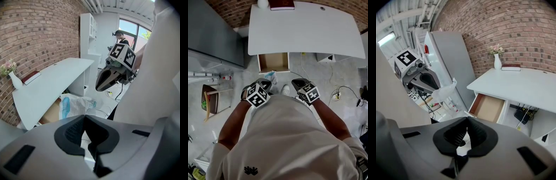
### how far away is the spot at (49,99) from the spot at (72,85)
Give it in inches. Digits only.
38.0

### Estimate, in the real 3D scene, the distance from the spot at (63,102) to the bag at (74,105). Give it in inches. Digits only.
1.3

### The spot at (83,57) and the bag at (74,105): which is further from the camera?
spot at (83,57)

